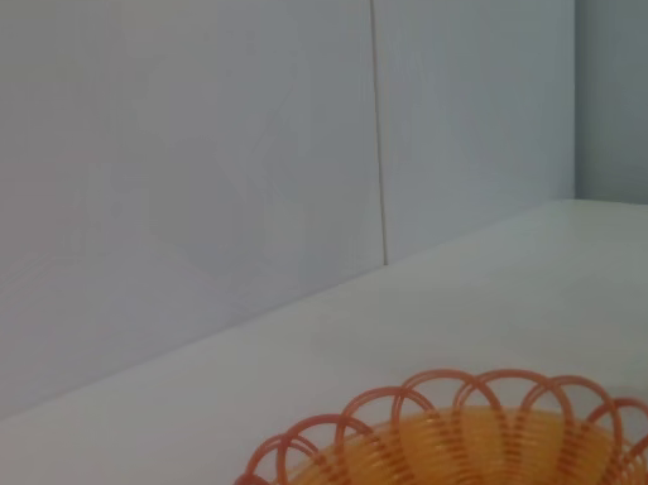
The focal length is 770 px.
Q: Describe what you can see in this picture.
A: An orange woven basket with a looped rim sits on a plain white surface, partly cut off at the bottom of the view, with a pale wall behind it.
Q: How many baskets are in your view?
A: Just one
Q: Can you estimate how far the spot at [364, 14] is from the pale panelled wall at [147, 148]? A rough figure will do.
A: 24 centimeters
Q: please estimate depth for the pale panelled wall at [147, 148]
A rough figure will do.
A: 49 centimeters
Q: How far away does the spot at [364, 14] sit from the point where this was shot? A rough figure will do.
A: 63 centimeters
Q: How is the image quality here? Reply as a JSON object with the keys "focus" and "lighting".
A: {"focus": "slightly soft", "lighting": "dim and even"}
